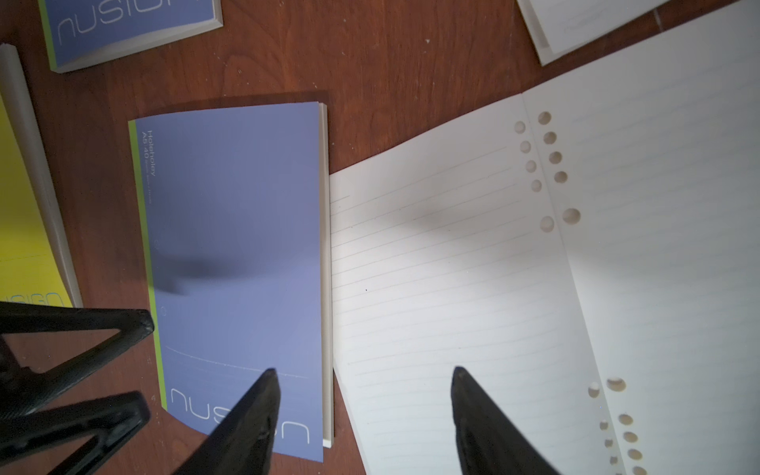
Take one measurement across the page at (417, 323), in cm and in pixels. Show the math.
Real span ≈ 14.3 cm
Edge pixels: (334, 346), (571, 281)
Span in the image = √((571 - 334)² + (346 - 281)²) = 246 px
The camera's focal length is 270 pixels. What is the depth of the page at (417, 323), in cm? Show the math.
Depth = focal length × real span / span in the image = 270 × 14.3 / 246 = 15.7 cm
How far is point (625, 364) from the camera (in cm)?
14.0
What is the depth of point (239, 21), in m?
0.164
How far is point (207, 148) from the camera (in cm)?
17.7
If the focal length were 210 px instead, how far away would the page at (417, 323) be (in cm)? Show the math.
Depth = focal length × real span / span in the image = 210 × 14.3 / 246 = 12.2 cm
